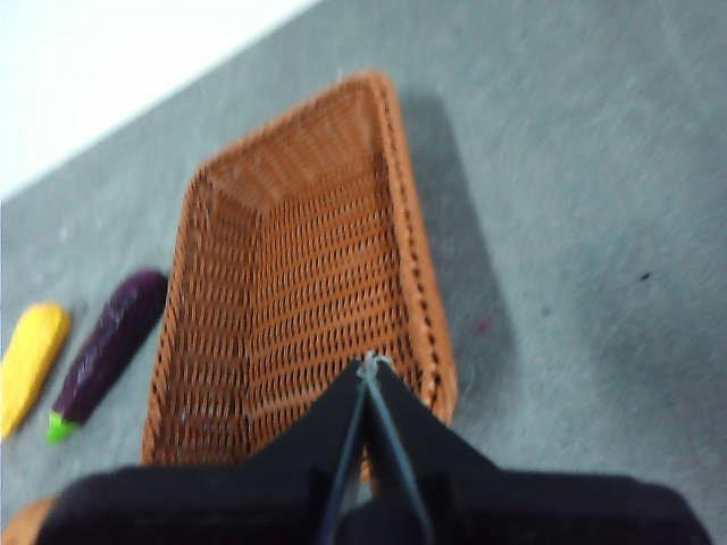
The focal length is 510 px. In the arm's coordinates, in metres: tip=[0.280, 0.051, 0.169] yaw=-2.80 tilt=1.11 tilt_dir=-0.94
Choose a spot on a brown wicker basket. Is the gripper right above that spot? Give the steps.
Brown wicker basket: pixel (300, 294)
Going straight down, the gripper lands at: (536, 508)
Gap right in the picture ~ -0.132 m
Gap up in the picture ~ 0.149 m
Picture right, in the arm's axes = (cos(yaw), sin(yaw)) = (cos(-2.80), sin(-2.80)) = (-0.942, -0.335)
Picture up, in the arm's axes = (-sin(yaw), cos(yaw)) = (0.335, -0.942)
Move = gap right * picture right + gap up * picture up = -0.132 * (-0.942, -0.335) + 0.149 * (0.335, -0.942) = (0.174, -0.096) m
New position = tip + move = (0.280, 0.051) + (0.174, -0.096) = (0.454, -0.045) m
Distance to move = sqrt(0.174**2 + (-0.096)**2) = 0.199 m
Lined up (within 0.02 m)? 0.199 >= 0.02, so no
